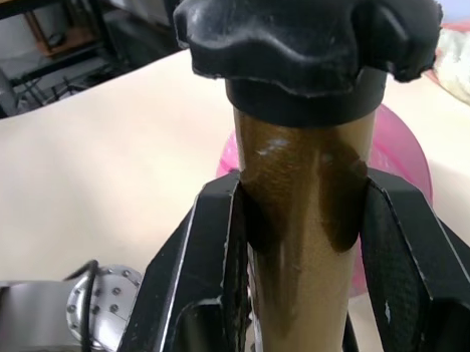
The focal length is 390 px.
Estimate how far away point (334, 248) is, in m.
0.087
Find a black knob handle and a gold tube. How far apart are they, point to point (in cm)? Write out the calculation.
Black knob handle: pixel (310, 23), depth ≈ 5.8 cm
Gold tube: pixel (303, 177), depth ≈ 7.4 cm
Offset across the image ≈ 2.4 cm
Depth offset = 7.4 - 5.8 = 1.6 cm
Total distance = √(offset across the image² + depth offset²) = √(2.4² + 1.6²) = 2.9 cm
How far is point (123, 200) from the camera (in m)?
0.476
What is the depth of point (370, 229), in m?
0.083
